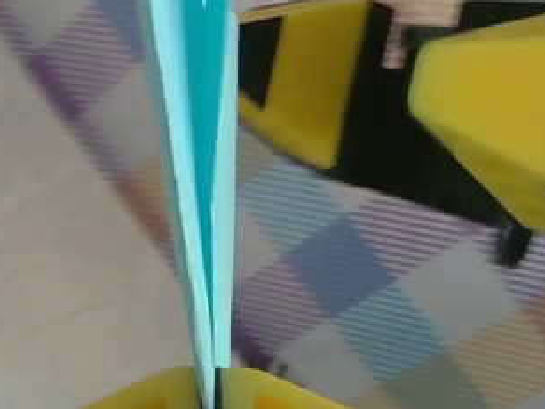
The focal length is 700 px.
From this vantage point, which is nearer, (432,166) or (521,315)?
(432,166)

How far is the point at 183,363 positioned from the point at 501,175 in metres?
0.544

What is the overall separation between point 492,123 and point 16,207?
51.0 cm

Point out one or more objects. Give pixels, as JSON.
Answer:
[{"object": "paper", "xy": [190, 52]}]

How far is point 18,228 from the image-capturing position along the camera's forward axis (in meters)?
0.568

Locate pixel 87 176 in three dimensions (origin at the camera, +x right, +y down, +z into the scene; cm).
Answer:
(-18.7, -2.8, 69.3)

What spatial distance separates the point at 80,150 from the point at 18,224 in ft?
0.513

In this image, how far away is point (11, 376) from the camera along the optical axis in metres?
0.484

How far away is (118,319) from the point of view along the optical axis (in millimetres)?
613

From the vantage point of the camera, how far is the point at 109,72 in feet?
2.530

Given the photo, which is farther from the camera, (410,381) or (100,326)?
(410,381)

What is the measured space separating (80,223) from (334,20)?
471 mm

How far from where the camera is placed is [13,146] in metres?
0.620

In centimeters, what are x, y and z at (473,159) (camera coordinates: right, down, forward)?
(4.3, -1.0, 15.4)

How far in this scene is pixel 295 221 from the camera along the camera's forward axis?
2.530ft

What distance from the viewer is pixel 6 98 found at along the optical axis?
652mm

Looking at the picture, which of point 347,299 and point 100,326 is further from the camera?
point 347,299

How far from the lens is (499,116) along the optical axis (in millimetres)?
145
